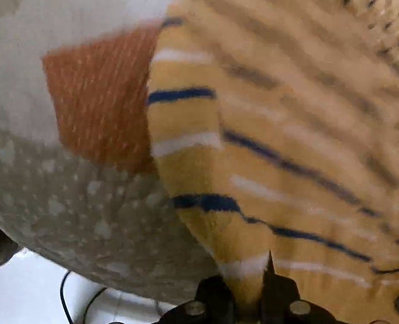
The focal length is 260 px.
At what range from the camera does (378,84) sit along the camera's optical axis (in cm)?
21.0

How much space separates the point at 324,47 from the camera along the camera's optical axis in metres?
0.174

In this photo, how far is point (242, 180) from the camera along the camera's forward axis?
131 millimetres

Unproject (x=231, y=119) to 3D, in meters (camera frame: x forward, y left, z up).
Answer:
(0.132, -0.016, 0.021)

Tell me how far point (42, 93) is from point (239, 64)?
0.379 ft

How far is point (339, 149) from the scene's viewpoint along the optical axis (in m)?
0.171

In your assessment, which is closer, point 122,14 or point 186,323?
point 186,323

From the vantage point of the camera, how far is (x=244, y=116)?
136 mm

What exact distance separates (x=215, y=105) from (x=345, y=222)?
12.9 cm

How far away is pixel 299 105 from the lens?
6.17 inches

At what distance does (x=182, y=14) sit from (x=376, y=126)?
190mm

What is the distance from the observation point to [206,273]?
6.29 inches

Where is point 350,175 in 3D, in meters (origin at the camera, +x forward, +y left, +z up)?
(0.175, -0.112, -0.008)

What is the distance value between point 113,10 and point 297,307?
0.191 metres

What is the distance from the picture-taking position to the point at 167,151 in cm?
10.5

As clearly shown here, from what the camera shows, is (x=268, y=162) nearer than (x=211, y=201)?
No

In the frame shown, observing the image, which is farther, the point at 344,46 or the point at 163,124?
the point at 344,46
